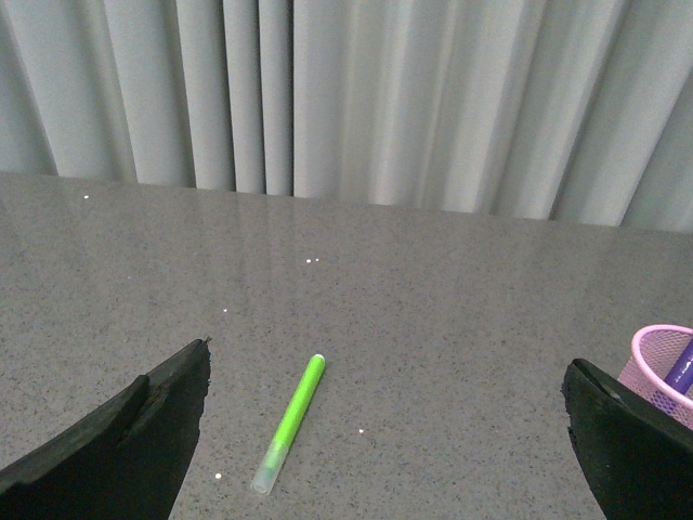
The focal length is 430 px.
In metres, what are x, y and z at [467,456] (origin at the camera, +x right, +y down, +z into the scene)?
(0.095, 0.149, 0.337)

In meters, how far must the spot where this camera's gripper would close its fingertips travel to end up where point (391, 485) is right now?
0.254

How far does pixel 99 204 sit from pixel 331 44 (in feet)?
1.427

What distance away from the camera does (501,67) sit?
1.915 ft

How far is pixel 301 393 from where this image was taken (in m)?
0.369

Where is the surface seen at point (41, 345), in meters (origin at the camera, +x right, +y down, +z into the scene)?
(-0.296, 0.076, 0.416)

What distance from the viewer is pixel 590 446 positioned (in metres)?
0.089

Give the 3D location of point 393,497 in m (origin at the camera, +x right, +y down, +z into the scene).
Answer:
(0.034, 0.164, 0.306)

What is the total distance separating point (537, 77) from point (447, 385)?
0.475 m

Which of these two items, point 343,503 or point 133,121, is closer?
point 343,503

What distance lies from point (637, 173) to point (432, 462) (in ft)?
1.870

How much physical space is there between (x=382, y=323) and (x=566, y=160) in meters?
0.416

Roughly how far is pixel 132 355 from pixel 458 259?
407mm

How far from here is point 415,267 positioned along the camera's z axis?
0.563 meters

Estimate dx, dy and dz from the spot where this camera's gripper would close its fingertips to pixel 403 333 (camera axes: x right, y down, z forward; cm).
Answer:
(5.1, 4.8, 35.2)

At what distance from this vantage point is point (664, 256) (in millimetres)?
617

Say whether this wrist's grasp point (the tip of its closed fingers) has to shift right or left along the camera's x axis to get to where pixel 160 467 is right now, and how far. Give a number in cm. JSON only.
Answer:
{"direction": "left", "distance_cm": 4.3}

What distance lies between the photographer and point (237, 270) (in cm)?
54.0

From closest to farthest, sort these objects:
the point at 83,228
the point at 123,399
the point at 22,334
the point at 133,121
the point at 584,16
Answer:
the point at 123,399 < the point at 22,334 < the point at 584,16 < the point at 83,228 < the point at 133,121

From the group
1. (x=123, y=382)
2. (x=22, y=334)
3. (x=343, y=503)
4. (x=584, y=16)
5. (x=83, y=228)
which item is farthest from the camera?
(x=83, y=228)

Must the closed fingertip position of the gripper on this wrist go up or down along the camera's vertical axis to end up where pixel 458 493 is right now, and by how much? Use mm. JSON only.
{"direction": "down", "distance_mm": 143}

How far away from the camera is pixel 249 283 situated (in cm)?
51.7

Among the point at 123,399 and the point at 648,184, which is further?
the point at 648,184

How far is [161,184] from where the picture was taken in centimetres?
74.1

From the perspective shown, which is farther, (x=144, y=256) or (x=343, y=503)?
(x=144, y=256)

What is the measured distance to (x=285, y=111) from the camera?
0.642 metres
